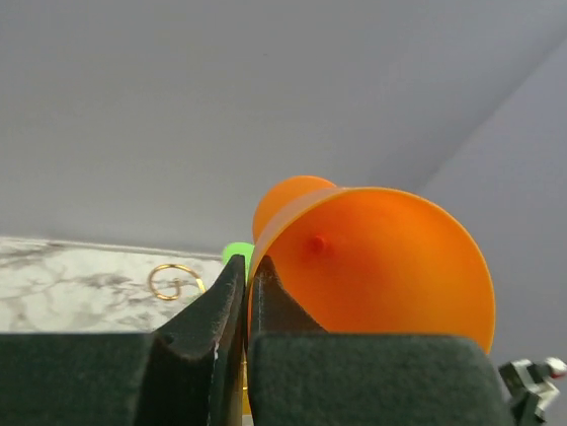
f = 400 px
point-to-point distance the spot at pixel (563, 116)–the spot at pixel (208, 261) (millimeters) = 836
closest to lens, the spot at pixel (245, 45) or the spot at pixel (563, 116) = spot at pixel (245, 45)
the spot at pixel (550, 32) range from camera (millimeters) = 830
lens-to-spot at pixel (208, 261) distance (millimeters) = 945
